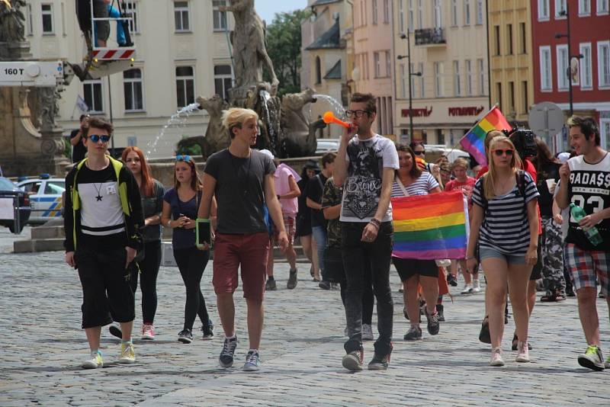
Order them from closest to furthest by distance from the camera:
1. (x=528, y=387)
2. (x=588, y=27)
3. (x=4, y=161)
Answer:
(x=528, y=387) < (x=4, y=161) < (x=588, y=27)

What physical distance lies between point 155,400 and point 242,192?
7.13ft

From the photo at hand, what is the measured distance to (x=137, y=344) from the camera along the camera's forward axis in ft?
42.1

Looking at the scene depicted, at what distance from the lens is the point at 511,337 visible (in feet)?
43.2

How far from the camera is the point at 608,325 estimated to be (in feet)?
45.9

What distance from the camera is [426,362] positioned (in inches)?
448

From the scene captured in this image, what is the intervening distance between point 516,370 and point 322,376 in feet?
4.71

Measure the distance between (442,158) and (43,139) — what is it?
39.4 meters

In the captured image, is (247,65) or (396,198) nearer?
(396,198)

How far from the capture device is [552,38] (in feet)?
249

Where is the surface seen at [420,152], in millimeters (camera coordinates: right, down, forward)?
(1318, -578, 17344)

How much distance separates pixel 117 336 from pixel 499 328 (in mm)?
3322

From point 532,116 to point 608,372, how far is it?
27063 mm

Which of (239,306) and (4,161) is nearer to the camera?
(239,306)

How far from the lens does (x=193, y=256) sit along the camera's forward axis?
13.3 meters

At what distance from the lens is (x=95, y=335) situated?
36.6 feet

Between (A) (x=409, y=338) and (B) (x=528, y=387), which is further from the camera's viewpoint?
(A) (x=409, y=338)

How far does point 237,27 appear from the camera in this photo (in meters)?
32.6

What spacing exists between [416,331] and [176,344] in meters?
2.08

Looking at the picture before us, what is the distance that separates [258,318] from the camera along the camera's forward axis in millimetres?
11023

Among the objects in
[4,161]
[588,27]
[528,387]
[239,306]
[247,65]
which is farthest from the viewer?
[588,27]

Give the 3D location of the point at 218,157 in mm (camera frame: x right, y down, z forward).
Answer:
(-625, -333, 10984)

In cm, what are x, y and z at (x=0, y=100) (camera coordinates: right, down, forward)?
(-1161, -394, 5797)
